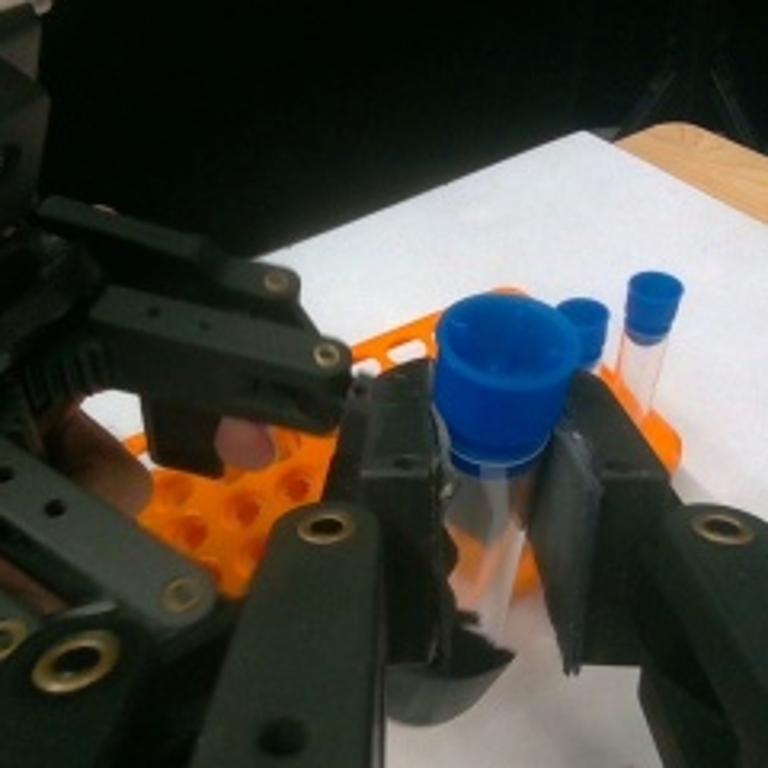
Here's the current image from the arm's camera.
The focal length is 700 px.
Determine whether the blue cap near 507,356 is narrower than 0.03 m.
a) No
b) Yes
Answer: b) Yes
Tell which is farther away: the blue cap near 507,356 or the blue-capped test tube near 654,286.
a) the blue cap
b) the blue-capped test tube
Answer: b) the blue-capped test tube
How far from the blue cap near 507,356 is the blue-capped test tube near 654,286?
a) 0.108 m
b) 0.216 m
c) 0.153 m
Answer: c) 0.153 m
